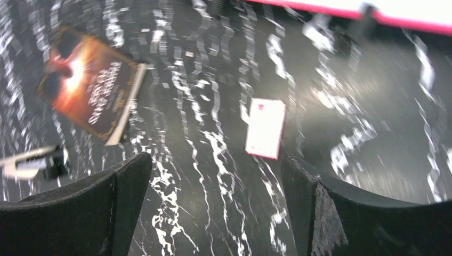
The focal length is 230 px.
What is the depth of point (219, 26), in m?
0.314
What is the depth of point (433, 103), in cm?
23.4
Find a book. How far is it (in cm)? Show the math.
Position in the image: (90, 84)
Edges: (70, 119), (109, 47)
Apparent size = sqrt((109 - 70)^2 + (119 - 47)^2) = 82 px
True size ≈ 14.4 cm
Depth = focal length * true size / apparent size = 230 * 14.4 / 82 = 40.4 cm
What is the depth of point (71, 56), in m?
0.409
